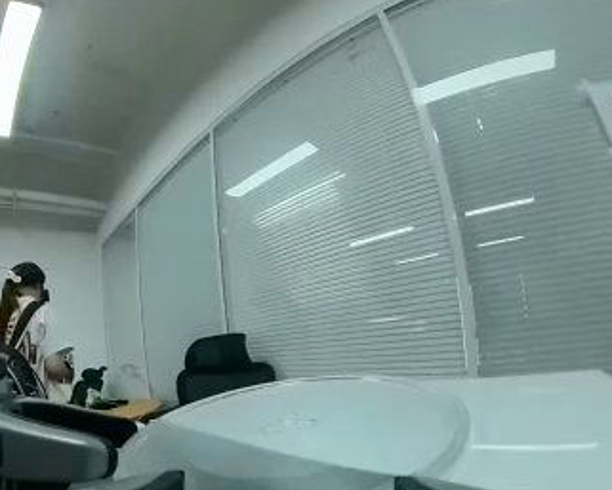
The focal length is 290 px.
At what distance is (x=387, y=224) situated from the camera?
3.153ft

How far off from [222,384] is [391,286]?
0.784 meters

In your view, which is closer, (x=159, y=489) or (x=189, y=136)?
(x=159, y=489)

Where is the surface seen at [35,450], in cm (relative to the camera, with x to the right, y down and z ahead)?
(-14.8, 9.9, 8.9)

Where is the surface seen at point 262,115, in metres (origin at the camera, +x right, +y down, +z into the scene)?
(-0.207, -0.651, 1.440)

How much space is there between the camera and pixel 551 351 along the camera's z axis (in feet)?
1.968

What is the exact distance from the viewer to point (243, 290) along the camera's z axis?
1.304m

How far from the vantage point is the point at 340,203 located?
3.556 feet

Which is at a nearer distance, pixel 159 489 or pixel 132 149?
pixel 159 489

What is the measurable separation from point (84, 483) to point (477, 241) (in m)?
0.937

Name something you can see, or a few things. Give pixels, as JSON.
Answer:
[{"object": "plate", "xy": [304, 433]}]

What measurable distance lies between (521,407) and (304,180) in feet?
3.628

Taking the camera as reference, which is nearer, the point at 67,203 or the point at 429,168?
the point at 429,168

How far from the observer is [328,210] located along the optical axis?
1.106m

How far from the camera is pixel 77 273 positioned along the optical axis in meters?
2.462

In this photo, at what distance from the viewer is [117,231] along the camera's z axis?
2422 millimetres

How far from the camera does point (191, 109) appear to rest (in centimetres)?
186.1

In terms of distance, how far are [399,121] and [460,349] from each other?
779 mm
